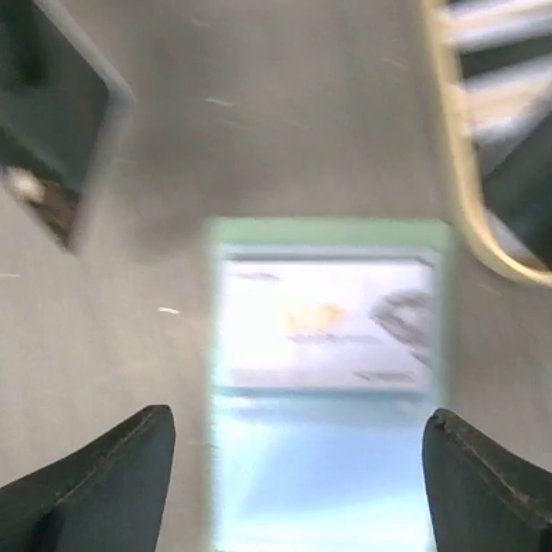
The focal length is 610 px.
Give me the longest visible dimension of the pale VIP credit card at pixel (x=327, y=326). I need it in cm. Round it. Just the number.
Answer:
9
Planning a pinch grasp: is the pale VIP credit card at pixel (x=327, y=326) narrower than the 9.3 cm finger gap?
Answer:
Yep
